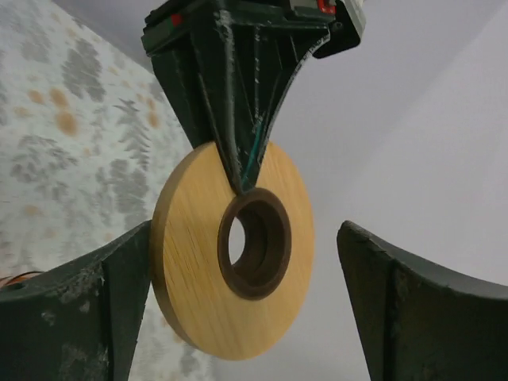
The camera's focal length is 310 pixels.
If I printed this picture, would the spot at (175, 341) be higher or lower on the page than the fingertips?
lower
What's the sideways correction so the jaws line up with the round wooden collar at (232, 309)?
0.3 inches left
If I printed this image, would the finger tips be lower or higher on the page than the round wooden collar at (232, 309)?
higher
